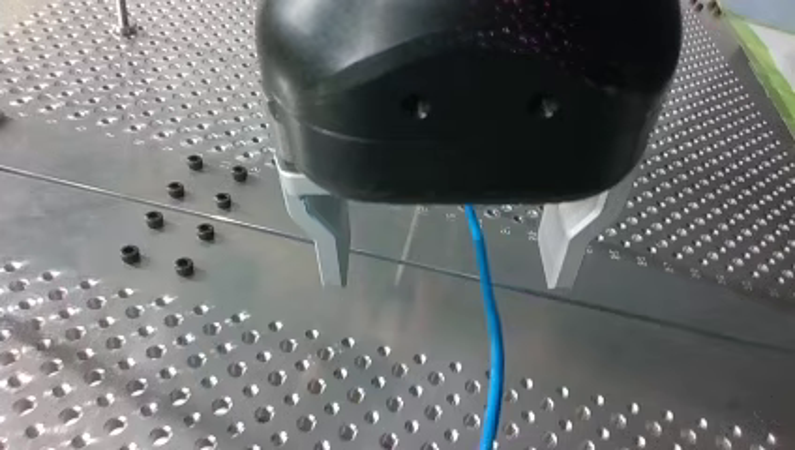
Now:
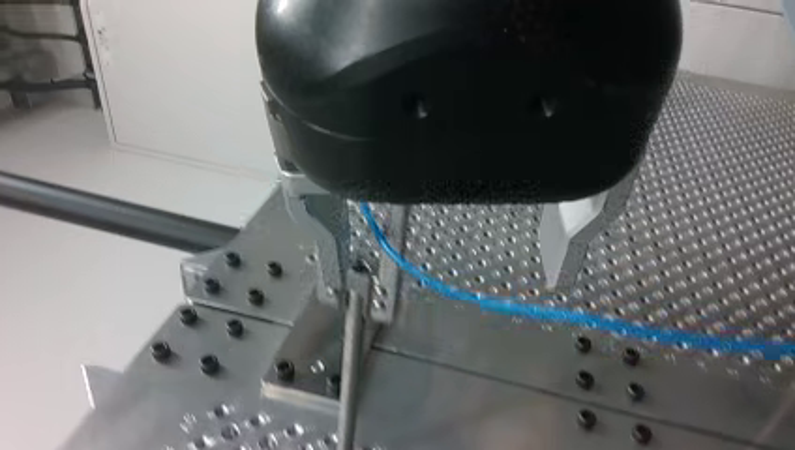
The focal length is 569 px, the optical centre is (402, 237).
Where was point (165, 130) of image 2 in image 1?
out of view
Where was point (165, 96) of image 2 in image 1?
out of view
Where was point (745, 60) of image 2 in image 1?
out of view
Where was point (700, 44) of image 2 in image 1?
out of view
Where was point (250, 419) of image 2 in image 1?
out of view
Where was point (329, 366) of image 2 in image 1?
out of view
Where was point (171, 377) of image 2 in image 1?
out of view
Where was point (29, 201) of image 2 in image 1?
out of view
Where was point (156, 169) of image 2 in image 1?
out of view
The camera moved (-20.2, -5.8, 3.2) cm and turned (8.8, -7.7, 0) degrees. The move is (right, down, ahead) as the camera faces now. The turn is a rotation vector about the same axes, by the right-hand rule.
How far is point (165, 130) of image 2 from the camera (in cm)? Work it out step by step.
Same point in image 1: out of view, so can't triangulate
Depth by eye ≈ 177.9 cm
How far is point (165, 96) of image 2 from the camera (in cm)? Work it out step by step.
Same point in image 1: out of view, so can't triangulate
Depth by eye ≈ 170.8 cm
